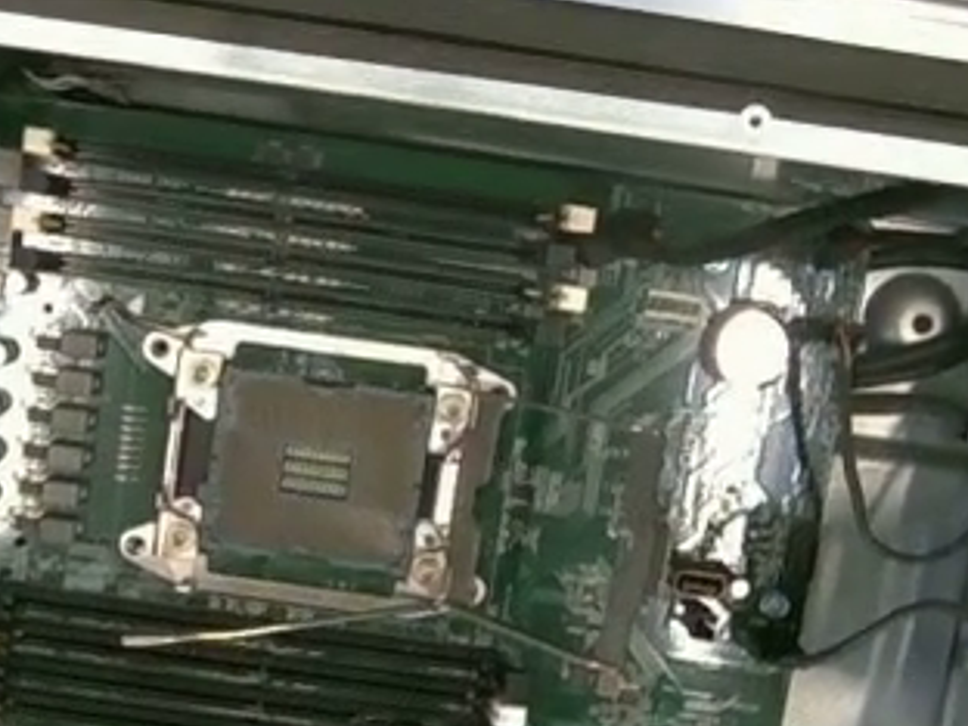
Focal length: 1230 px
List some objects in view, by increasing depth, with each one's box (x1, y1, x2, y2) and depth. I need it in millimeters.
1. black cable: [580, 183, 946, 267], 312 mm
2. black RAM slot: [65, 146, 546, 242], 329 mm
3. black RAM slot: [65, 183, 540, 282], 331 mm
4. black RAM slot: [34, 242, 540, 344], 333 mm
5. black RAM slot: [40, 208, 537, 307], 333 mm
6. CPU socket: [121, 323, 515, 608], 338 mm
7. black RAM slot: [12, 624, 500, 701], 341 mm

